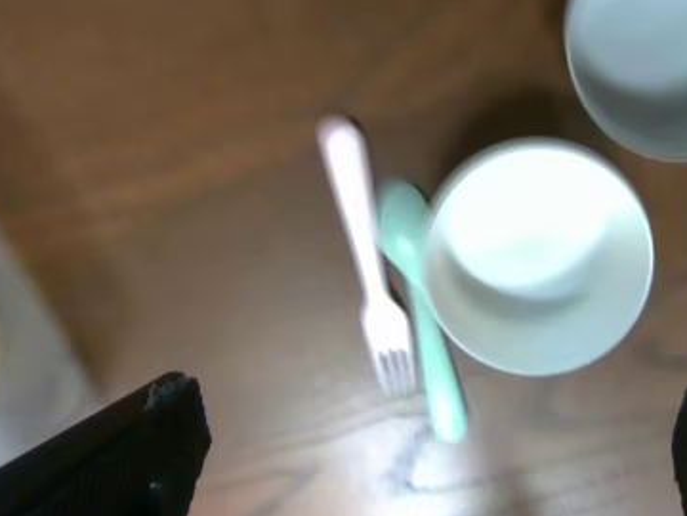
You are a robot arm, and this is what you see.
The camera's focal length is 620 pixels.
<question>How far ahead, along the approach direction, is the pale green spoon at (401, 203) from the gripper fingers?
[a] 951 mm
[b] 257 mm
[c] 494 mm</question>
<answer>[b] 257 mm</answer>
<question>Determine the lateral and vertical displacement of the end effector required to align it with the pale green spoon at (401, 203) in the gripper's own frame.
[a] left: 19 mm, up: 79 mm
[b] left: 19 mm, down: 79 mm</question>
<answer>[b] left: 19 mm, down: 79 mm</answer>
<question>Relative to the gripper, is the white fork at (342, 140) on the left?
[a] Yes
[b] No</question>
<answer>[a] Yes</answer>
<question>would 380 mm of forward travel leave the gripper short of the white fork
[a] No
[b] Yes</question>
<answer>[a] No</answer>
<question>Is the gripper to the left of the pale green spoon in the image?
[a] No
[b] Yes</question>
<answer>[a] No</answer>
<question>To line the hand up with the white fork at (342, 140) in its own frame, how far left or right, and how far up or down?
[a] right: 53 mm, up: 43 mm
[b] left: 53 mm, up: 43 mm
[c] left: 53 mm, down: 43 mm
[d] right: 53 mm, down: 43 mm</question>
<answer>[c] left: 53 mm, down: 43 mm</answer>
